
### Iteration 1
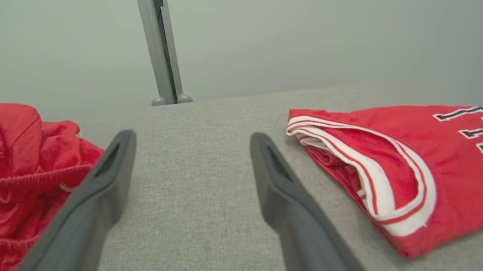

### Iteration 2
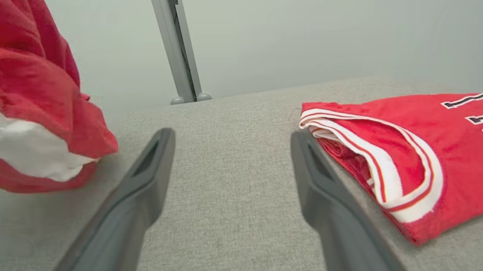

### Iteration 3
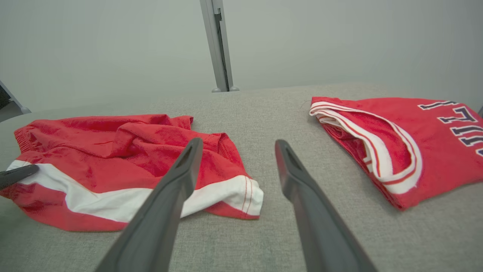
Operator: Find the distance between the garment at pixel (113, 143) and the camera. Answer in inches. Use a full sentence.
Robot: The distance between the lens and the garment at pixel (113, 143) is 9.1 inches.
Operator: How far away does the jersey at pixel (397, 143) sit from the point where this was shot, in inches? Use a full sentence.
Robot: Along the camera's viewing axis, the jersey at pixel (397, 143) is 8.0 inches out.
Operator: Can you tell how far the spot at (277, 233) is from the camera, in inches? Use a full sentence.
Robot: By my estimate, the spot at (277, 233) is 6.5 inches from the camera.
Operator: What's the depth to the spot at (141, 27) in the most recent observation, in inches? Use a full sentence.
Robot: Relative to the camera, the spot at (141, 27) in the most recent observation sits at a depth of 23.6 inches.
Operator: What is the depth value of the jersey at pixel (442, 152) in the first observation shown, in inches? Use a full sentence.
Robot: The estimated depth of the jersey at pixel (442, 152) in the first observation shown from the camera is 11.1 inches.
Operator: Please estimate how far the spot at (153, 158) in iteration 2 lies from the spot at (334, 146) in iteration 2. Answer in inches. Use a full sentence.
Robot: The spot at (153, 158) in iteration 2 and the spot at (334, 146) in iteration 2 sit about 9.3 inches from each other.
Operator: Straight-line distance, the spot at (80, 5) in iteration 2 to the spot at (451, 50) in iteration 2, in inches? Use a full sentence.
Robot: The Euclidean distance from the spot at (80, 5) in iteration 2 to the spot at (451, 50) in iteration 2 measures 34.2 inches.
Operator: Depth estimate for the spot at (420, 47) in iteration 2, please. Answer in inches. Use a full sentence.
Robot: The camera sees the spot at (420, 47) in iteration 2 at a depth of 27.2 inches.
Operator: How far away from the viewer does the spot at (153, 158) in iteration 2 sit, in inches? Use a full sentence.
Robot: The spot at (153, 158) in iteration 2 is at a depth of 3.6 inches.
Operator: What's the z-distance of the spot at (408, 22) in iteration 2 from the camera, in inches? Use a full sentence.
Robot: The spot at (408, 22) in iteration 2 appears at a camera distance of 26.0 inches.
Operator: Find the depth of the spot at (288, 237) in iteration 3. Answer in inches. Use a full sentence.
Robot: The spot at (288, 237) in iteration 3 is at a depth of 6.4 inches.
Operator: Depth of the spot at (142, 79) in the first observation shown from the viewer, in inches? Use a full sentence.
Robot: The z-distance from the camera to the spot at (142, 79) in the first observation shown is 28.0 inches.
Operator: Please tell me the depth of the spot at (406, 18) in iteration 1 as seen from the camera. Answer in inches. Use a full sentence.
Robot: The z-distance from the camera to the spot at (406, 18) in iteration 1 is 26.9 inches.
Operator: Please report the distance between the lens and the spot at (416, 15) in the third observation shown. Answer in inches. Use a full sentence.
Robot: Along the camera's viewing axis, the spot at (416, 15) in the third observation shown is 20.1 inches out.
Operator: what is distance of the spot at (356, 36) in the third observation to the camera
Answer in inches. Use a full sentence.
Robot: The scene depth at the spot at (356, 36) in the third observation is 22.2 inches.
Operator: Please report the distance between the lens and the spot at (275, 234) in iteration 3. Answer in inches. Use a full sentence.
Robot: Relative to the camera, the spot at (275, 234) in iteration 3 sits at a depth of 6.5 inches.
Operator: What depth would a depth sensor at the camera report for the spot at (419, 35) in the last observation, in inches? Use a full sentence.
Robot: Seen from the camera, the spot at (419, 35) in the last observation lies at a depth of 21.2 inches.
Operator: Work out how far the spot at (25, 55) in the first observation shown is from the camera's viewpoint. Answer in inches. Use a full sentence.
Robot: By my estimate, the spot at (25, 55) in the first observation shown is 25.5 inches from the camera.
